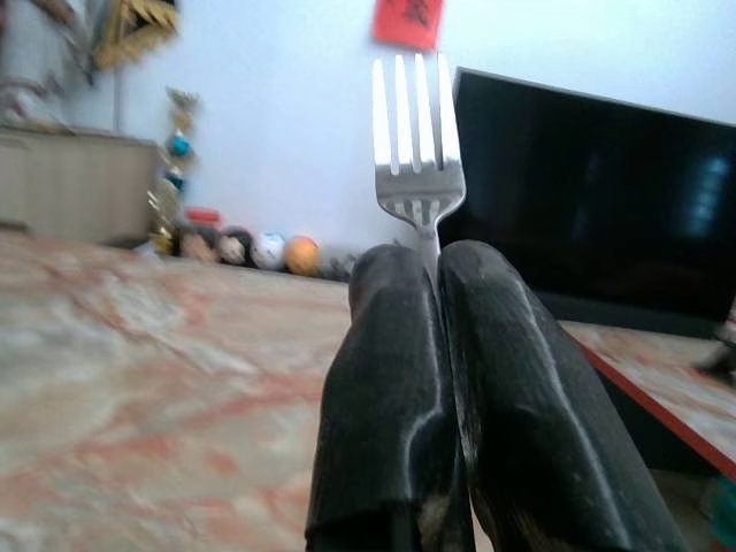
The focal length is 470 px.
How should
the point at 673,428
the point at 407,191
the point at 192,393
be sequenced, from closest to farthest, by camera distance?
the point at 407,191
the point at 192,393
the point at 673,428

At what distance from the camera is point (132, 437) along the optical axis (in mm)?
331

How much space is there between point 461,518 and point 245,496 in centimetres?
26.6

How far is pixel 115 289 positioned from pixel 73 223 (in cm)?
49.0

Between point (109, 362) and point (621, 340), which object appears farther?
point (621, 340)

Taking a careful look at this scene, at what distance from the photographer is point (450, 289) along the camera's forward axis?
8.0 cm

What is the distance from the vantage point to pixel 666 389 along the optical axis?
58.5 cm

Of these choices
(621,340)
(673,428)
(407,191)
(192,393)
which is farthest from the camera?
(621,340)

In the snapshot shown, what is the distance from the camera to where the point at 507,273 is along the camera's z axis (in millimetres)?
78

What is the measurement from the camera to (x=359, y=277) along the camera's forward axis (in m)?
0.09

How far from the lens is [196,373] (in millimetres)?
432

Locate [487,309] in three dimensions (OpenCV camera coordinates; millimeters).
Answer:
(17, 6, 68)

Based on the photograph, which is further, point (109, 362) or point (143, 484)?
point (109, 362)

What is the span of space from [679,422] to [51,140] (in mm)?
1082

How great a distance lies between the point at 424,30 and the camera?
1321 millimetres

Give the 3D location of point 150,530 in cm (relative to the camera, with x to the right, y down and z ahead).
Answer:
(-12.0, 14.2, 25.6)

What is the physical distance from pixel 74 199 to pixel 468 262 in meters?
1.11

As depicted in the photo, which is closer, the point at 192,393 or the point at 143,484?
the point at 143,484

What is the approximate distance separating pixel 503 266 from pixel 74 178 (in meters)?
1.10

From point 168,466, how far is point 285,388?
5.45 inches

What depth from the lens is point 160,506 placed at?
0.901ft

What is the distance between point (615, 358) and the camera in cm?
68.2

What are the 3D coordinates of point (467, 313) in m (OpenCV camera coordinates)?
(0.015, 0.006, 0.071)
